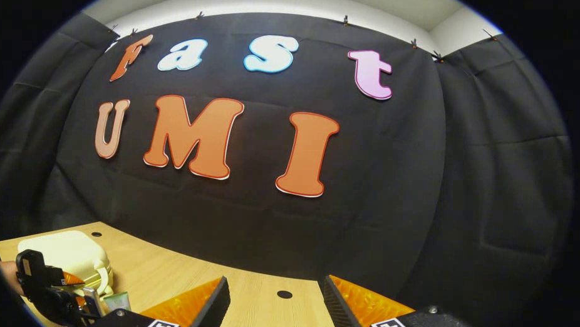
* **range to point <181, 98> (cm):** 66.0
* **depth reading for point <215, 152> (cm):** 65.2
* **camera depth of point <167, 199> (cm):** 65.1
